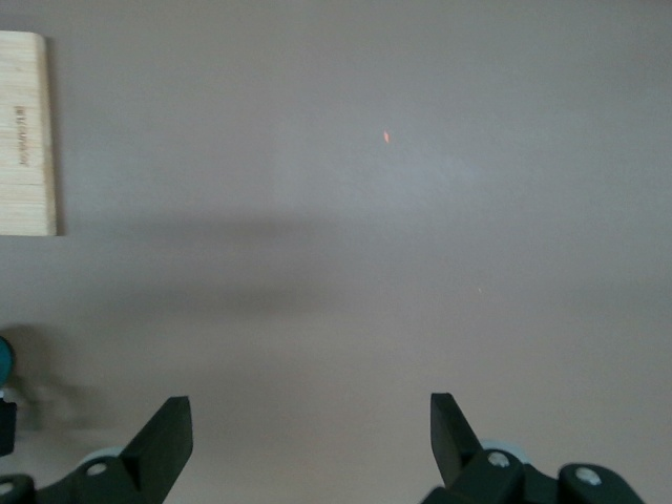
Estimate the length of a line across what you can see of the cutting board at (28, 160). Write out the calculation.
Physical span ≈ 23.5 cm
Edges: (28, 33), (28, 234)
Span in the image = 234 - 33 = 201 px
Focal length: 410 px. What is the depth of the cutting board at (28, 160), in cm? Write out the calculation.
Distance from the camera = focal length · physical span / span in the image = 410 · 23.5 / 201 = 47.9 cm
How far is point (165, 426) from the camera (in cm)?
12.6
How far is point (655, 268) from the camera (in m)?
0.530
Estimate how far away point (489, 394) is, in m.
0.549
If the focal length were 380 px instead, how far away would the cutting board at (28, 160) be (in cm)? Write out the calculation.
Distance from the camera = focal length · physical span / span in the image = 380 · 23.5 / 201 = 44.4 cm
